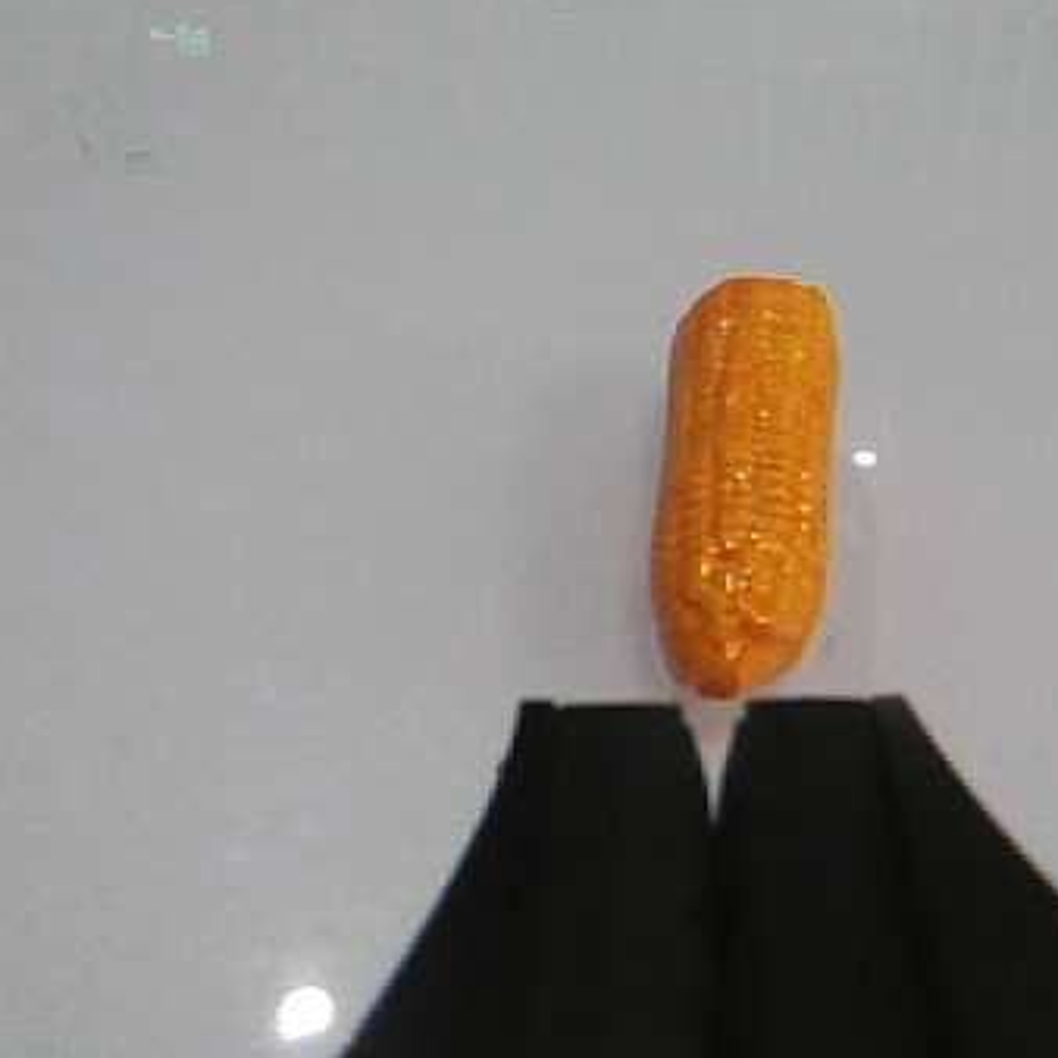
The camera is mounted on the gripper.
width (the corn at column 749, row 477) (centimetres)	3.8
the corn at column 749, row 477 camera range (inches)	13.3
